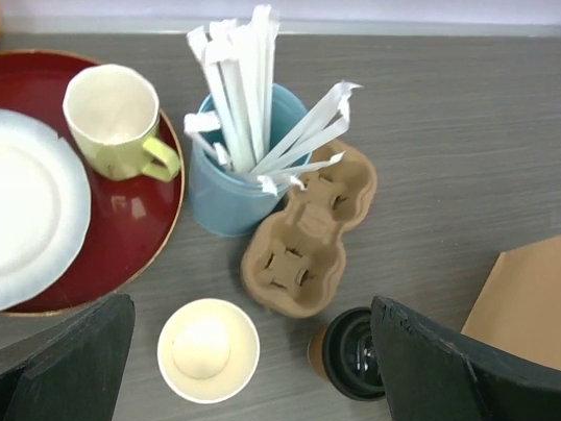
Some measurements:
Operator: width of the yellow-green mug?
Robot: Just about 0.080 metres.
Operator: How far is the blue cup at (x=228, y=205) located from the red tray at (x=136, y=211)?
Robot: That's roughly 0.131 metres.
